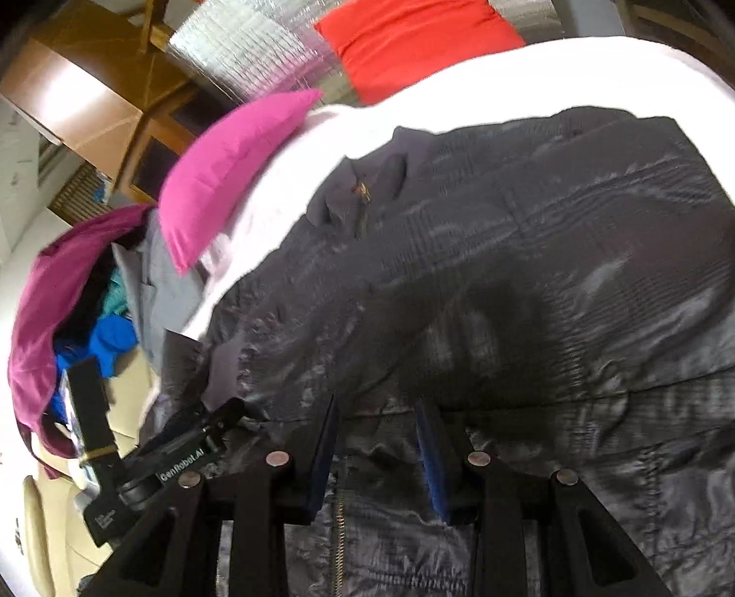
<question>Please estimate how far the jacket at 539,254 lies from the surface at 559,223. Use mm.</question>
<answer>About 23 millimeters</answer>
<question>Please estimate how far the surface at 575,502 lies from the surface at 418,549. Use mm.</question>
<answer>About 94 millimeters</answer>
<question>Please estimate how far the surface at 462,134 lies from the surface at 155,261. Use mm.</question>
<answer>About 750 millimeters</answer>
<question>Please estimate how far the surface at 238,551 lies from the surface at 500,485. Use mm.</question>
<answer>About 65 millimeters</answer>
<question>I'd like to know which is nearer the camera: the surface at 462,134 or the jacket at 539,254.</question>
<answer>The jacket at 539,254</answer>
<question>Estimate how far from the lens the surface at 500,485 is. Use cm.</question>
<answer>About 6.0 centimeters</answer>
